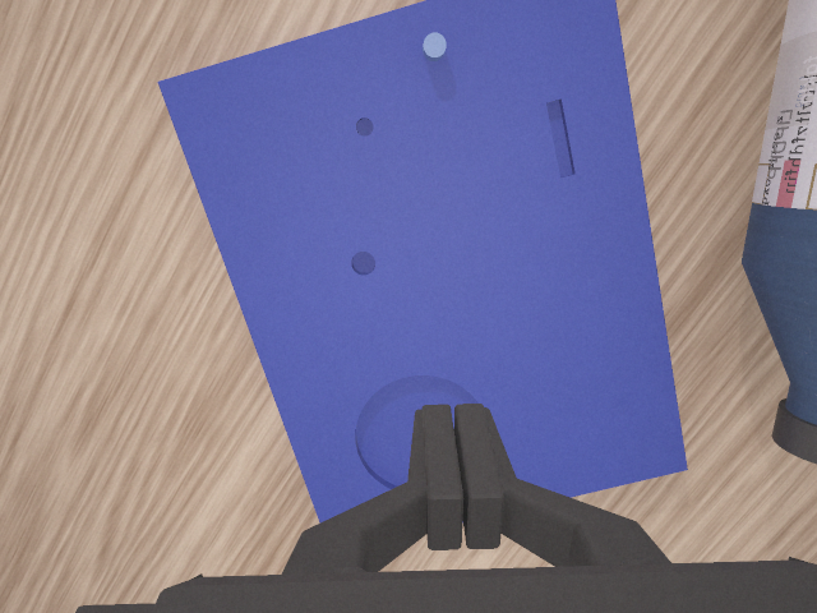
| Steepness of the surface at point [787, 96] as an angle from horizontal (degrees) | 85 |
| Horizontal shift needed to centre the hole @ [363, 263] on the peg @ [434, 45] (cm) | 8 |
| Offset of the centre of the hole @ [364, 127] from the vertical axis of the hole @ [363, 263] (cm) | 5 |
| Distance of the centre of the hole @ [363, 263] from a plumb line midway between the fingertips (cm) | 3 |
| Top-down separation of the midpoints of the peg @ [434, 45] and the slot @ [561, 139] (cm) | 5 |
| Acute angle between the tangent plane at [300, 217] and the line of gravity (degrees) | 90 |
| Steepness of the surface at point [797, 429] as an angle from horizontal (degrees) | 72 |
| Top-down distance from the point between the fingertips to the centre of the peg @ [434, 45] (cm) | 9 |
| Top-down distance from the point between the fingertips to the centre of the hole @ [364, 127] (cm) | 7 |
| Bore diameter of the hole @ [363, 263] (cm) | 1 |
